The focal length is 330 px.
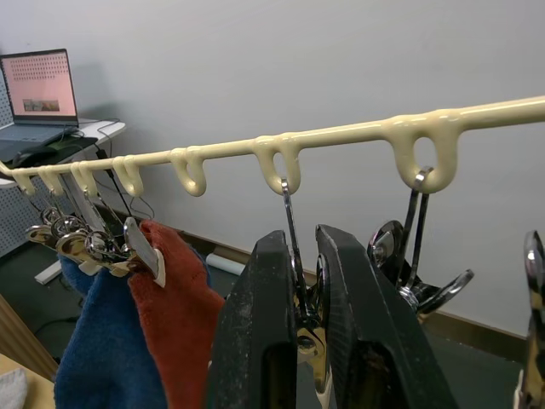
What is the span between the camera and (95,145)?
38.59 inches

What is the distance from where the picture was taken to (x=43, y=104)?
111.9cm

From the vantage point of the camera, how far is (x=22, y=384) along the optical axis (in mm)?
350

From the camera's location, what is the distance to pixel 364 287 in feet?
0.228

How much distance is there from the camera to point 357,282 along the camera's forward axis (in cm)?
7.1

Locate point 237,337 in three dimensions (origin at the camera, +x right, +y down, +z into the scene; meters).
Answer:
(-0.007, 0.025, 0.061)

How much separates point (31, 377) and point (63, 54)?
1.006 metres

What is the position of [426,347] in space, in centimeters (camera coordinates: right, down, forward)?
(2.8, 2.6, 6.1)

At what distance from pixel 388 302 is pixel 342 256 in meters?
0.016

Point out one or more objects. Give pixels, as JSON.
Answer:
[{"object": "metal clip", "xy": [291, 223]}, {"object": "cream clip hanger", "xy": [341, 133]}]

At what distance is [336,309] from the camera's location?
2.88 inches

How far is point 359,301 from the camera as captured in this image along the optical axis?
0.066 meters

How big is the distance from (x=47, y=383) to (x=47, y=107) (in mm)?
1054

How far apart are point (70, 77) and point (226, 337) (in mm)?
1239

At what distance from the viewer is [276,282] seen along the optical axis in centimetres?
7.2
